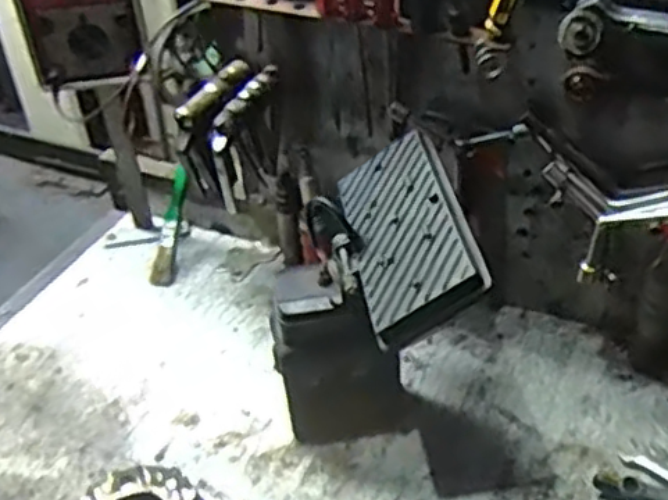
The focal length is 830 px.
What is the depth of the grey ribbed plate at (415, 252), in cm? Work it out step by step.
Edge pixels: (370, 158), (443, 325)
Actual size ≈ 15.9 cm
Size in pixels = sqrt((443 - 370)^2 + (325 - 158)^2) = 182 px
Depth = focal length * actual size / size in pixels = 830 * 15.9 / 182 = 72.5 cm
